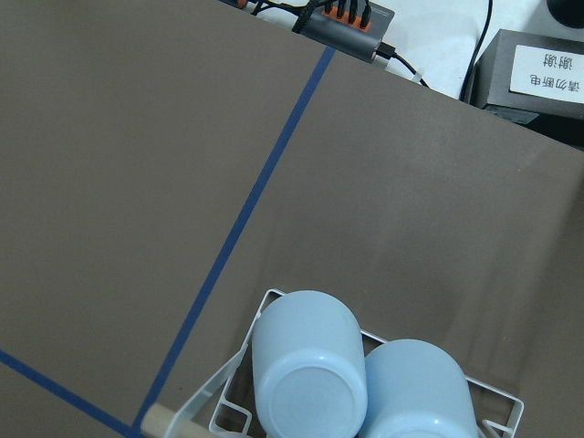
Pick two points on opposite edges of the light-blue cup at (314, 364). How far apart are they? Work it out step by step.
Actual span ~ 6.0 cm
Opposite edges: (253, 364), (364, 364)
Span in pixels = 364 - 253 = 111 px
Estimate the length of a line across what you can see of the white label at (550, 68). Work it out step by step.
Actual span ~ 4.9 cm
Opposite edges: (546, 97), (553, 50)
Span in pixels = sqrt((553 - 546)**2 + (97 - 50)**2) = 48 px
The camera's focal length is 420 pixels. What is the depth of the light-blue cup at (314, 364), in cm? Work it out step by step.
Distance from the camera = focal length * actual span / span in pixels = 420 * 6.0 / 111 = 22.7 cm
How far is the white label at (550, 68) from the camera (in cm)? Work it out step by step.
Distance from the camera = focal length * actual span / span in pixels = 420 * 4.9 / 48 = 42.9 cm
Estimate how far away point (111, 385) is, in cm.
38.3
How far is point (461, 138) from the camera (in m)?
0.379
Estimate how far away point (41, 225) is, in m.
0.408
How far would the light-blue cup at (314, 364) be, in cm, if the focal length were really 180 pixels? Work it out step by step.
Distance from the camera = focal length * actual span / span in pixels = 180 * 6.0 / 111 = 9.7 cm
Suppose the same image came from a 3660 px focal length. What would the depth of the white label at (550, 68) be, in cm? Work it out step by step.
Distance from the camera = focal length * actual span / span in pixels = 3660 * 4.9 / 48 = 373.6 cm
